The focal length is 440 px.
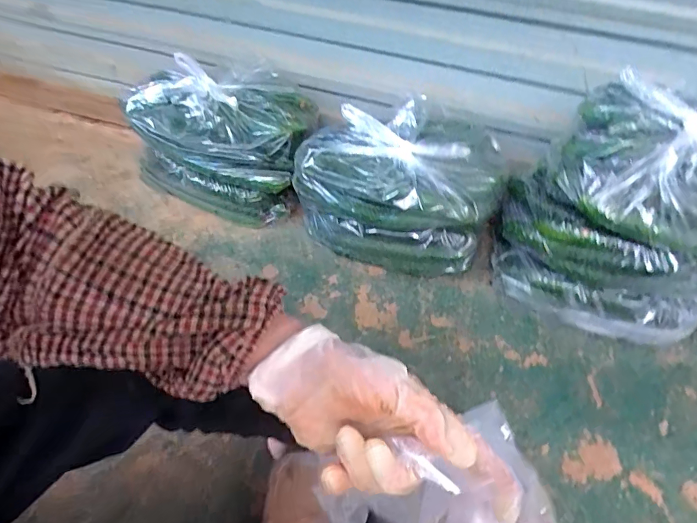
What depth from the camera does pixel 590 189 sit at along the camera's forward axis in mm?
646

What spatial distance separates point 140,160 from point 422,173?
0.866 metres

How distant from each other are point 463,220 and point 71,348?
63.4cm

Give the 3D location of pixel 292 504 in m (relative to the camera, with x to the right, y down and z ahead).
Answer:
(-0.070, 0.302, 0.542)

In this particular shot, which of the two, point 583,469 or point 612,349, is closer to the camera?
point 583,469

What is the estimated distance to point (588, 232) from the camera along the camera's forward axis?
0.696 m

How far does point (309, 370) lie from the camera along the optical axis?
9.78 inches

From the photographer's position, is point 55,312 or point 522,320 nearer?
point 55,312

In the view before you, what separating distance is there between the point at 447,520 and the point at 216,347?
37.7cm

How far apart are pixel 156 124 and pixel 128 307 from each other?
0.765m

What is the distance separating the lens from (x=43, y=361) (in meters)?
0.260

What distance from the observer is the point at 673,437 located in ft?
2.349

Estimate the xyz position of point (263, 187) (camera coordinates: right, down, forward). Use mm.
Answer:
(-187, -163, 957)

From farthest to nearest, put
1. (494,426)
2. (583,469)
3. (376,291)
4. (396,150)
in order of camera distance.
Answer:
(376,291) → (396,150) → (583,469) → (494,426)

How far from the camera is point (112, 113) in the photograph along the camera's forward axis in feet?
4.593

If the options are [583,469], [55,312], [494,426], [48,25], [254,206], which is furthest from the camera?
[48,25]

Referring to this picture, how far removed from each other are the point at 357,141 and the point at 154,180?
525mm

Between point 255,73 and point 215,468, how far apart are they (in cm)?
93.2

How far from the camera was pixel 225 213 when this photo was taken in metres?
1.033

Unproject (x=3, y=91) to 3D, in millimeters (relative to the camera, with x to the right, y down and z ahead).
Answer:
(-1150, -566, 1455)

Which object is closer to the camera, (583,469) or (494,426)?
(494,426)

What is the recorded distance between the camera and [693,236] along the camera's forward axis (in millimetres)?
625

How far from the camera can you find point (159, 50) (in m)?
1.444
